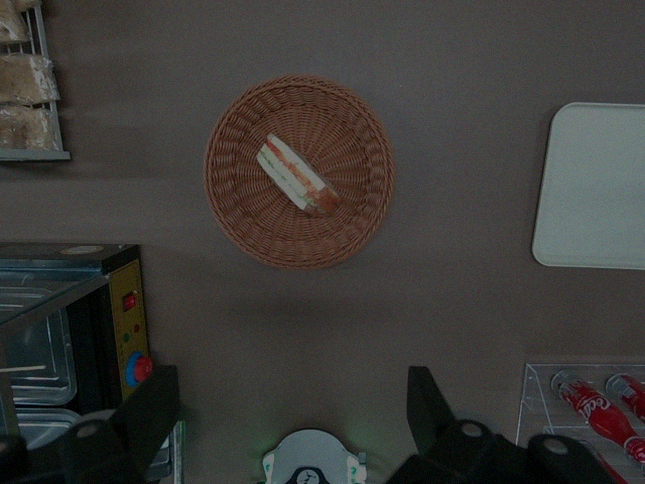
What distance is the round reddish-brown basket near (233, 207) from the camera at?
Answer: 636 mm
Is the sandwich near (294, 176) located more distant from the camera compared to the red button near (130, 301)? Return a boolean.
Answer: false
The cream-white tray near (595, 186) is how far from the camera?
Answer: 637 mm
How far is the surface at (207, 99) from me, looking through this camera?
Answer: 624 mm
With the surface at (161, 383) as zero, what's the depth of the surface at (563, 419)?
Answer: 595 mm
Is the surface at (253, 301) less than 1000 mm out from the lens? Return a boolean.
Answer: true
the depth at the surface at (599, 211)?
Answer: 646 mm
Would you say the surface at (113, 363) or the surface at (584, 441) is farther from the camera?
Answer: the surface at (584, 441)
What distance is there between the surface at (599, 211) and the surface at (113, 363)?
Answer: 820 mm
